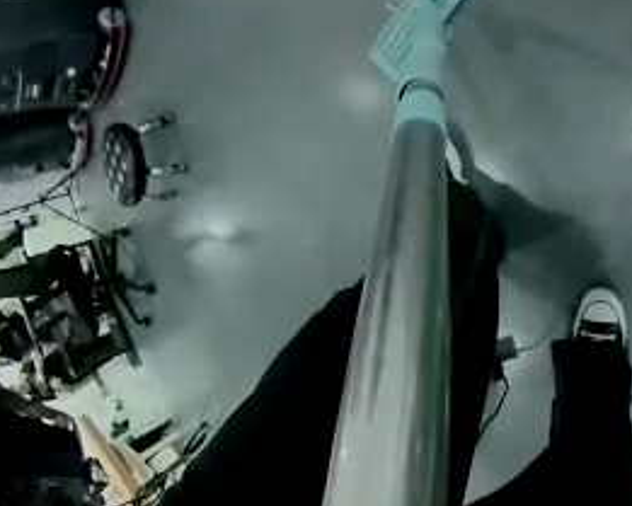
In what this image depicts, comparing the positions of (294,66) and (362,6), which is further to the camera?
(294,66)

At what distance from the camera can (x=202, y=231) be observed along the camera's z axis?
160.5cm

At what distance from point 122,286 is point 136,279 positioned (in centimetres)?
10.6

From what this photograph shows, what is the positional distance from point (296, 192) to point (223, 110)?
0.436 m

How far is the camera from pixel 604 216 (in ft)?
1.916

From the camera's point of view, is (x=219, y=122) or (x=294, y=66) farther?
(x=219, y=122)

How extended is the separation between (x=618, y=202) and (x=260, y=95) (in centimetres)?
101.7

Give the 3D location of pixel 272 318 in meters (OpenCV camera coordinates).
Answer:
(-0.173, 0.249, 1.413)

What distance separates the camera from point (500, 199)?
0.729 meters

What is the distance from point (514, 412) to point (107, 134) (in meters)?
1.816

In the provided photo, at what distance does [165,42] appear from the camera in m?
1.461

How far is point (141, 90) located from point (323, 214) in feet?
4.025

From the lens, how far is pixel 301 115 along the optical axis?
1.061 metres

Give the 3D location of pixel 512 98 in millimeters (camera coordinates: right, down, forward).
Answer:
(376, -328, 666)

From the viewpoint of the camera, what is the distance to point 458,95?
743 mm

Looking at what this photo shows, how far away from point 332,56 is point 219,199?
2.358 ft

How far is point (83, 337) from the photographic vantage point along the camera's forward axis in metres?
2.121

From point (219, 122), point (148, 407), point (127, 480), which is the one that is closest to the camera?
point (127, 480)

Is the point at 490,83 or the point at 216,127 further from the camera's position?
the point at 216,127

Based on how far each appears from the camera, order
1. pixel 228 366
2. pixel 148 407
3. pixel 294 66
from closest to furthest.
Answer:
pixel 294 66 < pixel 228 366 < pixel 148 407

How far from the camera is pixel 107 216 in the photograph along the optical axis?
7.998 feet

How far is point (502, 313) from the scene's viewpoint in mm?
772

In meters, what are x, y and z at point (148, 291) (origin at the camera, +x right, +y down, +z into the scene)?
(-1.030, 0.208, 2.206)
